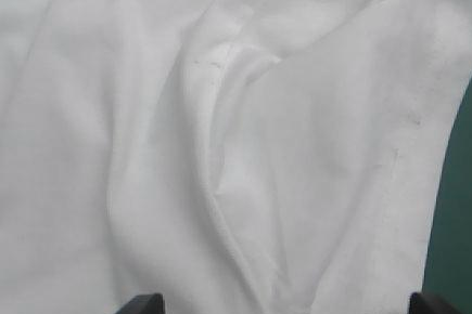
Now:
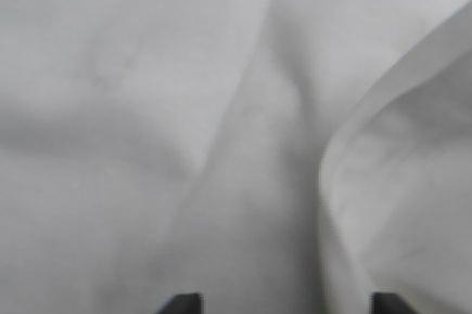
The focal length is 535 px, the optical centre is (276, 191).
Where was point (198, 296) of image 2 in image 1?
on the gripper
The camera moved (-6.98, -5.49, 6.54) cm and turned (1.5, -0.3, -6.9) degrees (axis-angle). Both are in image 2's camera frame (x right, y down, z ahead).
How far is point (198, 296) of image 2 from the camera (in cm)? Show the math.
Match in image 1: it moves with the camera, so can't triangulate
Depth by eye ≈ 11.8 cm
